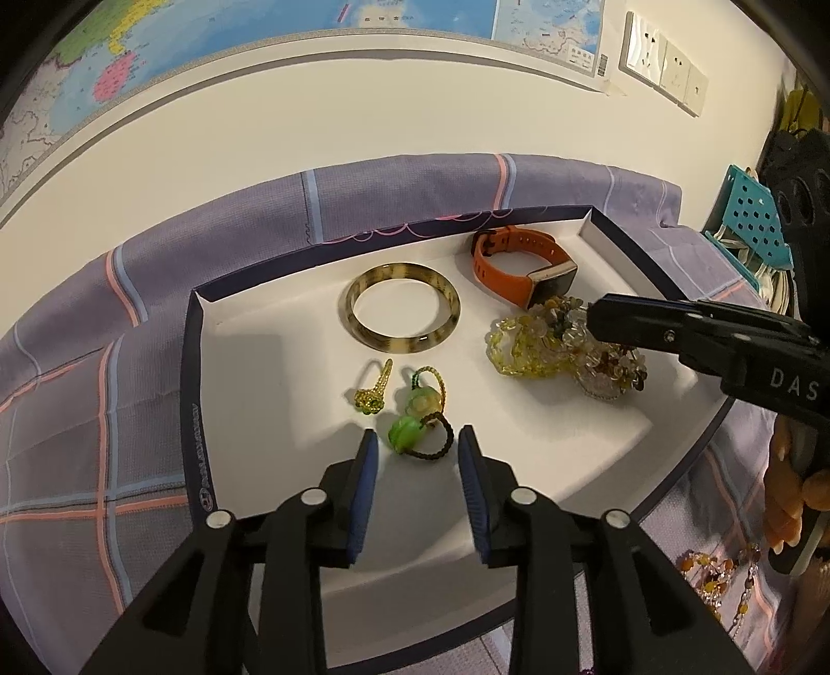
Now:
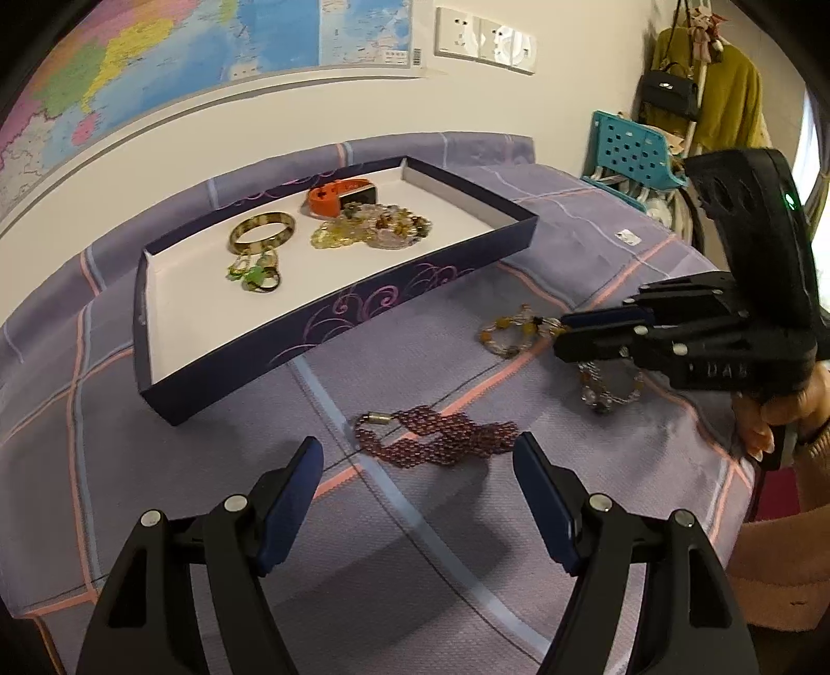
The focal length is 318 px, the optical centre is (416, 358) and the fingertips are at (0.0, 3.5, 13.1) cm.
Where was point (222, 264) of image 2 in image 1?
[334, 358]
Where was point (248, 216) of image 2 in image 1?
[376, 263]
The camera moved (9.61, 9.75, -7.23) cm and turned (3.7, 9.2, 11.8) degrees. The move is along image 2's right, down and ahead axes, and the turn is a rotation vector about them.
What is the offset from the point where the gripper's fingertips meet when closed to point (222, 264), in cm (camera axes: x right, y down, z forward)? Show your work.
Same point in image 1: (334, 358)
Lens distortion: too large to triangulate
Depth ≈ 21.6 cm
Right of the camera ≈ -15.7 cm
Down from the camera ≈ -7.6 cm
From the fingertips = (right, down, depth) − fingertips = (-15.7, -7.6, 21.6) − (0.0, 3.5, 13.1) = (-15.7, -11.1, 8.5) cm
Would the fingertips close on that exact spot? no
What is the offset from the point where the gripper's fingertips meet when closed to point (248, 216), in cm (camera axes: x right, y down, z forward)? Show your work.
Same point in image 1: (376, 263)
Lens distortion: too large to triangulate
Depth ≈ 24.9 cm
Right of the camera ≈ -15.9 cm
Down from the camera ≈ -13.4 cm
From the fingertips = (right, down, depth) − fingertips = (-15.9, -13.4, 24.9) − (0.0, 3.5, 13.1) = (-15.9, -16.9, 11.8) cm
Would the fingertips close on that exact spot? no
